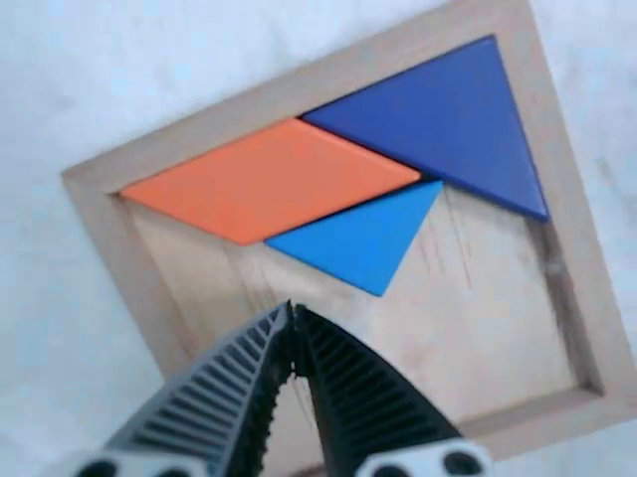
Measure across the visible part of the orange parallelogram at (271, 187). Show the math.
Actual size ≈ 2.5 cm
Edges: (251, 133), (288, 230)
Size in pixels = sqrt((288 - 251)^2 + (230 - 133)^2) = 104 px
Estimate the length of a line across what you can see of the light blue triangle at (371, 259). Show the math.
Actual size ≈ 2.3 cm
Edges: (352, 207), (383, 292)
Size in pixels = sqrt((383 - 352)^2 + (292 - 207)^2) = 90 px
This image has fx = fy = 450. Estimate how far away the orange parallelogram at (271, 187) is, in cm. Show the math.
Depth = focal length * actual size / size in pixels = 450 * 2.5 / 104 = 10.8 cm
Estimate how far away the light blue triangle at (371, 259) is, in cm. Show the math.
Depth = focal length * actual size / size in pixels = 450 * 2.3 / 90 = 11.5 cm
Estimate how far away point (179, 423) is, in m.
0.085
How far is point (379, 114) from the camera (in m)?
0.108
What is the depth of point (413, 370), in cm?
12.9
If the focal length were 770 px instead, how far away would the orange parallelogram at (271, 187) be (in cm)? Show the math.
Depth = focal length * actual size / size in pixels = 770 * 2.5 / 104 = 18.5 cm
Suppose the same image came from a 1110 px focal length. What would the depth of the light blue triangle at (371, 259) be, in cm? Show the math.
Depth = focal length * actual size / size in pixels = 1110 * 2.3 / 90 = 28.4 cm
